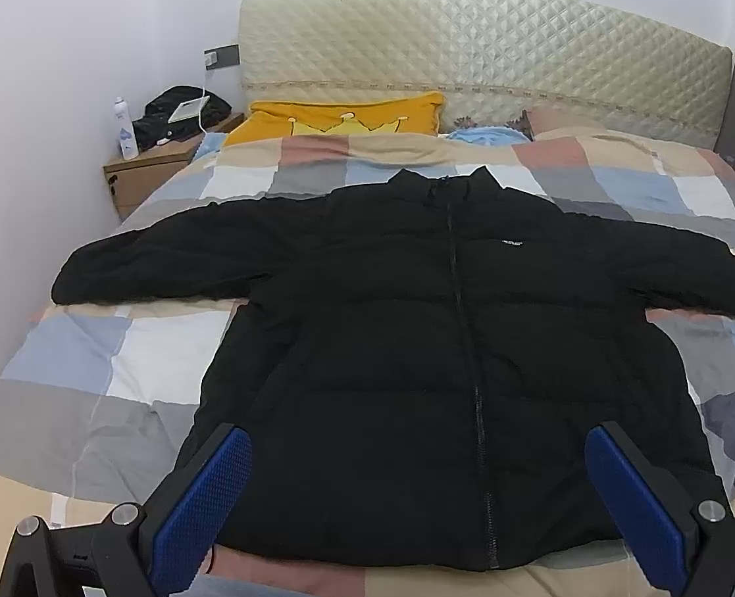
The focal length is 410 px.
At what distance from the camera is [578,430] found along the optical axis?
1.071ft

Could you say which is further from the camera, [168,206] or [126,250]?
[168,206]

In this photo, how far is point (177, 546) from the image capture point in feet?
0.224

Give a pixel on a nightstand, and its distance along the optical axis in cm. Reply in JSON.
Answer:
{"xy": [156, 171], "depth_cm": 116.2}

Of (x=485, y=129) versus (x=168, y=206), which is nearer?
(x=168, y=206)

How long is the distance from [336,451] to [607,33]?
54.03 inches

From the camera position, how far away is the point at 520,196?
69.2 centimetres

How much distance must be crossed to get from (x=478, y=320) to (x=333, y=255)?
0.236 meters

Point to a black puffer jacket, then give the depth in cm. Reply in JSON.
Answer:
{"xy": [439, 349], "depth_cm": 42.3}

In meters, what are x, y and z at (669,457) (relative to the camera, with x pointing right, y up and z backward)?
(0.297, -0.161, -0.297)

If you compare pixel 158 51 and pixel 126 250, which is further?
pixel 158 51

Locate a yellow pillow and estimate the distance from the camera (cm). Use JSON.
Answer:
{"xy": [341, 119], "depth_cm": 106.7}

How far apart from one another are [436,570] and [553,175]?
0.890 m

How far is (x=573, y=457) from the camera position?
30.4cm

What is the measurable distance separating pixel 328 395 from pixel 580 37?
1.282m

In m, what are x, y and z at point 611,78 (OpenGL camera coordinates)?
(0.765, 0.732, -0.992)

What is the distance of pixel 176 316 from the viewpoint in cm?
56.3

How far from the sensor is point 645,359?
40.4 centimetres

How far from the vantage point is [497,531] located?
256 mm

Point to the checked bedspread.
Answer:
(64, 375)

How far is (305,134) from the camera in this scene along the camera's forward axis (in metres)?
1.019
